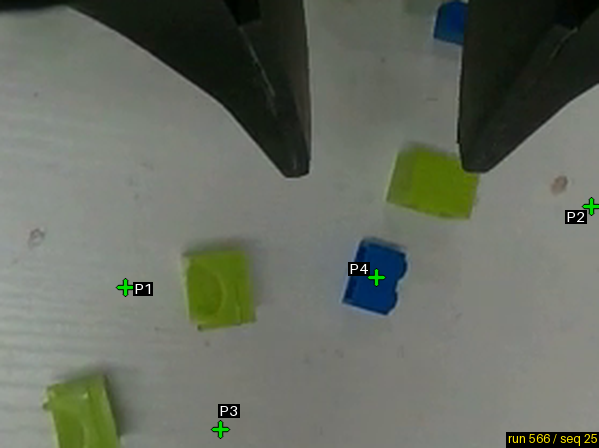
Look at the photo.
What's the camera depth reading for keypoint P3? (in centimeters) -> About 20.0 cm.
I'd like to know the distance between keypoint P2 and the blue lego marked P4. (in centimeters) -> About 6.6 cm.
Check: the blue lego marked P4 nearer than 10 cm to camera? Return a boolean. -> False
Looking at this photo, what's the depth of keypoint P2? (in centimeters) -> About 22.2 cm.
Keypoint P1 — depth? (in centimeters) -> About 19.4 cm.
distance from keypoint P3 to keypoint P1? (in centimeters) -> About 4.0 cm.
